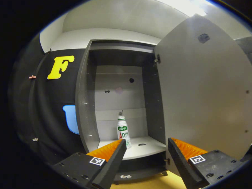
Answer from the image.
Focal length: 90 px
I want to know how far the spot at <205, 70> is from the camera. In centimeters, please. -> The camera is 15.7 centimeters from the spot at <205, 70>.
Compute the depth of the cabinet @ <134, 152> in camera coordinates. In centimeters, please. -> Approximately 33.9 centimeters.
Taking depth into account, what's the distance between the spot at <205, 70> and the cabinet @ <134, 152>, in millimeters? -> I'd say 461 millimeters.
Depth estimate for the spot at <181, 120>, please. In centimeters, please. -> It's roughly 25.1 centimeters from the lens.
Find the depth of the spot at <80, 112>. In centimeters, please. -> Roughly 29.2 centimeters.
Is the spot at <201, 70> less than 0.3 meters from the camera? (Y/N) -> Y
